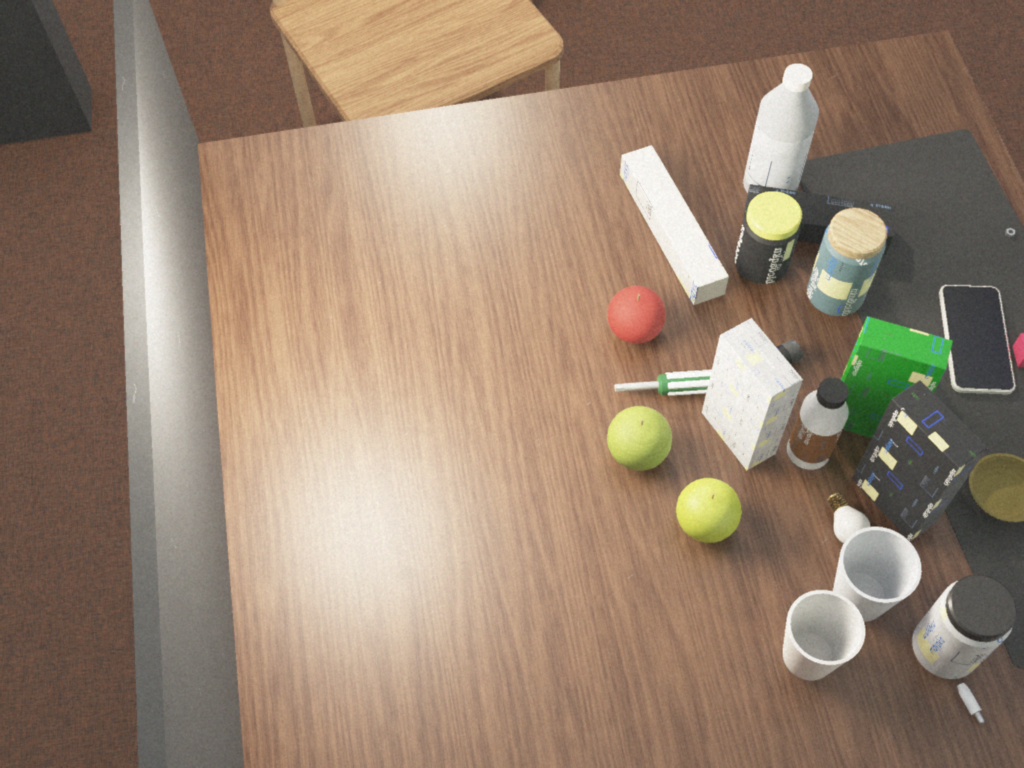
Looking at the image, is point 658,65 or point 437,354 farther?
point 658,65

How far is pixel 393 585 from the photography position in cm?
130.4

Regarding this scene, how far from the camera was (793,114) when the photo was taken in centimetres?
141.4

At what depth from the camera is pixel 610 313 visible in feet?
4.645

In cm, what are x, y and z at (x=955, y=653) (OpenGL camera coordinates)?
(41.9, -25.5, -118.0)

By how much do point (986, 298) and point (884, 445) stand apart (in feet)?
1.021

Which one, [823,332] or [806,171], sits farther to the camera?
[806,171]

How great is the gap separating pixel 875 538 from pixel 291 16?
162.4 cm

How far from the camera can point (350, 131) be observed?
5.288 feet

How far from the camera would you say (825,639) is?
4.133ft

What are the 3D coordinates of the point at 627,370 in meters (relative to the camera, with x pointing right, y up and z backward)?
(0.132, 0.015, -1.427)

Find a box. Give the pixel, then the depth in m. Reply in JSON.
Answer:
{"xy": [673, 225], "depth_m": 1.480}

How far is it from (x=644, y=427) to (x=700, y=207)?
14.08 inches

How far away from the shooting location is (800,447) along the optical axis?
1.332 m

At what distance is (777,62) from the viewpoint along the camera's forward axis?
1657 mm

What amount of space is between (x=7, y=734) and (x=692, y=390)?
4.787ft

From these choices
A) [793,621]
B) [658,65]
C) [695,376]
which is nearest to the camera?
[793,621]

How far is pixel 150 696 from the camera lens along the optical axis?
0.942 meters
